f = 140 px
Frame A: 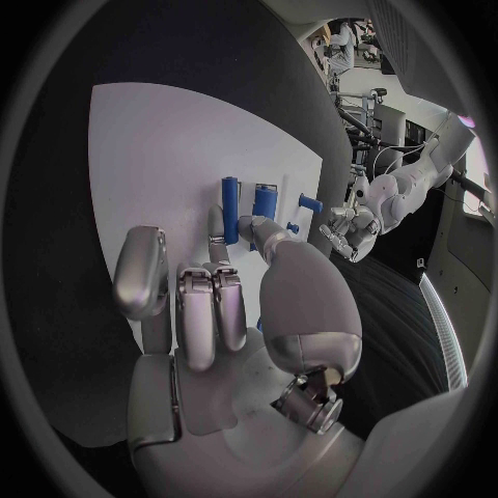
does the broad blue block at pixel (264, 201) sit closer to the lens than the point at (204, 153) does no
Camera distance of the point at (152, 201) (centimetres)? 9.6
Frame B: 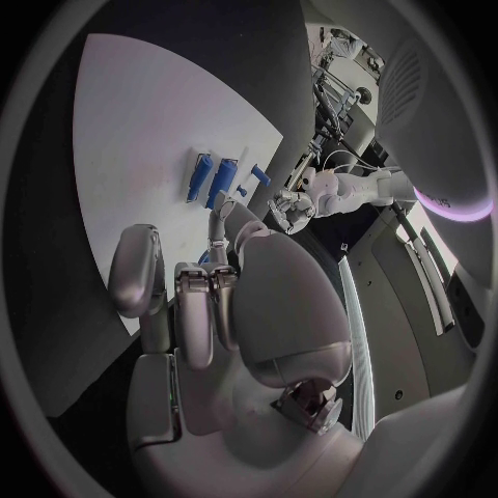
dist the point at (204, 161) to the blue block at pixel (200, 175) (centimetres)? 1.3
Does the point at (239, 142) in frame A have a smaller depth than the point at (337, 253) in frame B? yes
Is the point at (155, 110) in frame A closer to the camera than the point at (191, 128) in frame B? yes
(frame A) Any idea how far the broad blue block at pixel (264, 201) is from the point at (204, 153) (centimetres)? 7.3
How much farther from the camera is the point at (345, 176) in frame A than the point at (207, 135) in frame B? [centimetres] 36.5
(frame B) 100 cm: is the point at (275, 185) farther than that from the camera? no
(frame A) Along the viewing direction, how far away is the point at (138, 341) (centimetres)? 11.7
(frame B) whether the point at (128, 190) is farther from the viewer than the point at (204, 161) no
